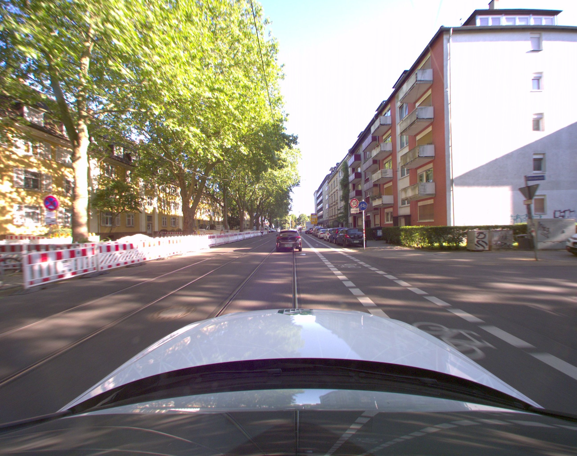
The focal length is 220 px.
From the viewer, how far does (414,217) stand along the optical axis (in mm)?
18743

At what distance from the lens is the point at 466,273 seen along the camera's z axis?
261 inches

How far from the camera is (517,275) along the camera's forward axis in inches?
255

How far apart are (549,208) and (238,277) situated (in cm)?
2086

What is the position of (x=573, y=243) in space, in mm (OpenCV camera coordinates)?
(12396, 706, 9523)

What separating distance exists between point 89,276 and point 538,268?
50.6 ft

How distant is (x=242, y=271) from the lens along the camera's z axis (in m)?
7.64

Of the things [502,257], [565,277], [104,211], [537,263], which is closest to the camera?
[565,277]

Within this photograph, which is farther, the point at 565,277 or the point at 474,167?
the point at 474,167

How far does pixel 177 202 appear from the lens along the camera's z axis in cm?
4138

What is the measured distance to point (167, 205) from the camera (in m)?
37.9

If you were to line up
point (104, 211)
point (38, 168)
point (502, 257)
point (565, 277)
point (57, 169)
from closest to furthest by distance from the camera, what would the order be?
point (565, 277) → point (502, 257) → point (38, 168) → point (57, 169) → point (104, 211)

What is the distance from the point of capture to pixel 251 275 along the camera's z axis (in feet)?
23.1

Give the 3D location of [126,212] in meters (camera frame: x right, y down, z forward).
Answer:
(-19.76, -1.65, 25.71)

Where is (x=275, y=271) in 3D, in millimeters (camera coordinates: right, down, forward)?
(-617, 1562, 7562)

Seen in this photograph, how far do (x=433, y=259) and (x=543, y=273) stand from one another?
3.14 metres

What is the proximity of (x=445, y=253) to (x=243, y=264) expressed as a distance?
9894mm

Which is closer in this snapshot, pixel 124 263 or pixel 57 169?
pixel 124 263

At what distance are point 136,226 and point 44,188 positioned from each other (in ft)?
38.4

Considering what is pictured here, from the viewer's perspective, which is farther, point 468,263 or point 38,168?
point 38,168

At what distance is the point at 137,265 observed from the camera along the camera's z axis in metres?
9.59

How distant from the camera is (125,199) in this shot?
23.6m

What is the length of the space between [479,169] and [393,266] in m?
12.2
